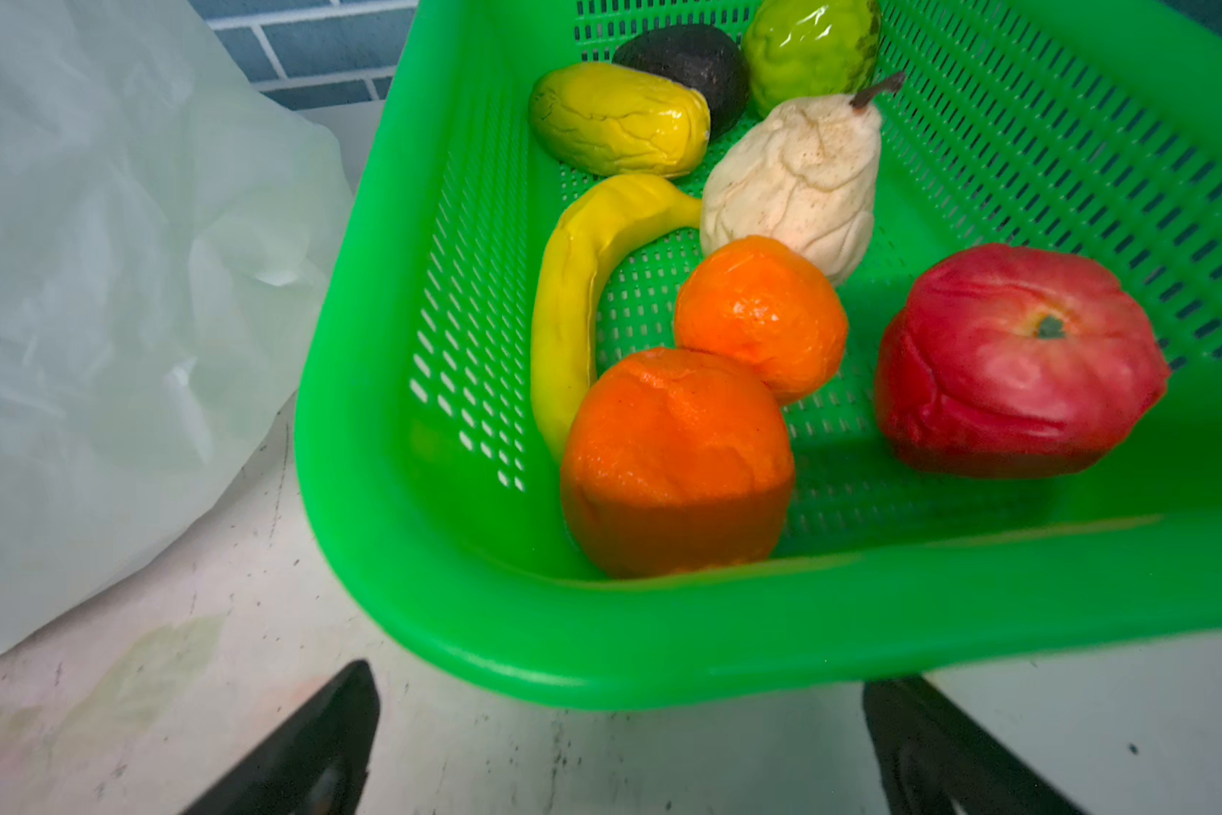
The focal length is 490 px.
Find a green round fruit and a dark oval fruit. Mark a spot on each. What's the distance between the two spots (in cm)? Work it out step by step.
Green round fruit: at (811, 42), depth ≈ 25.7 cm
Dark oval fruit: at (690, 54), depth ≈ 26.0 cm
Gap in the image plane ≈ 6.3 cm
Depth gap = 26.0 - 25.7 = 0.3 cm
Total distance = √(gap in the image plane² + depth gap²) = √(6.3² + 0.3²) = 6.3 cm
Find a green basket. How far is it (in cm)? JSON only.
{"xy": [1086, 130], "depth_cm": 18.2}
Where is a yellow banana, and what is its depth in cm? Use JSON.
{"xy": [632, 208], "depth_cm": 22.2}
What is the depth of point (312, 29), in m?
0.364
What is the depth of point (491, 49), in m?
0.256
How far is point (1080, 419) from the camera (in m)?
0.128
